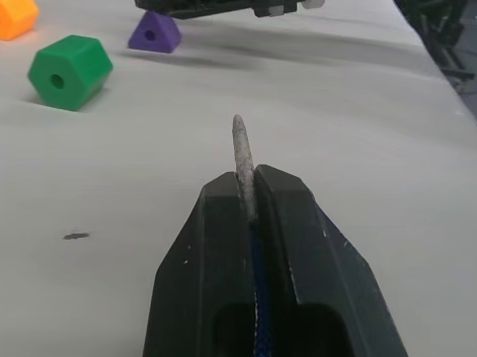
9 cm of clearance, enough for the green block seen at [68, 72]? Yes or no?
yes

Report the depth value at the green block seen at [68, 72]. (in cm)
18.6 cm

